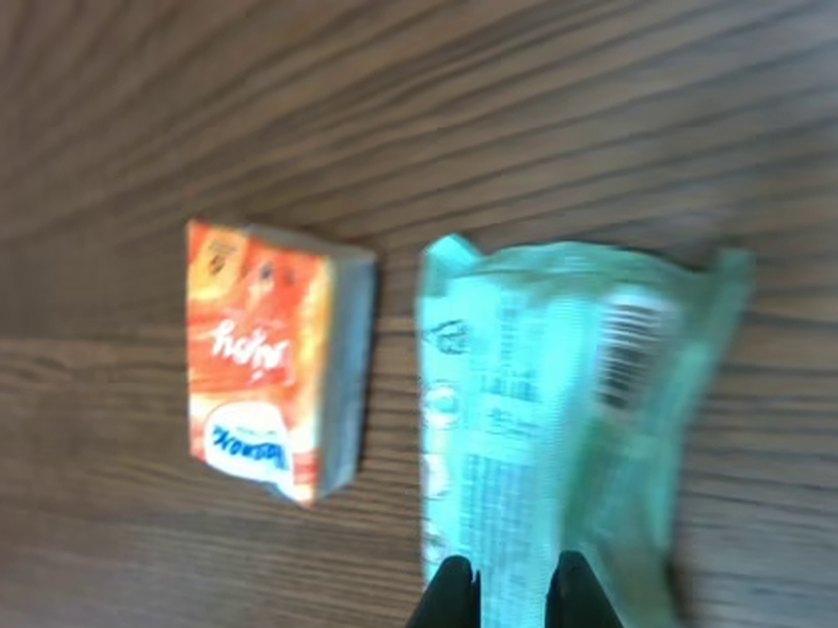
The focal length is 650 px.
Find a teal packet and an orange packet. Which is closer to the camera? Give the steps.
Teal packet: at (573, 331), depth ~ 15.0 cm
Orange packet: at (282, 286), depth ~ 17.3 cm
Depths: 15.0 < 17.3
Closer to the camera: teal packet
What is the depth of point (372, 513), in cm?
21.5
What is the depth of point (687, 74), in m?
0.15
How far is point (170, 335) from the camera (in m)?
0.23
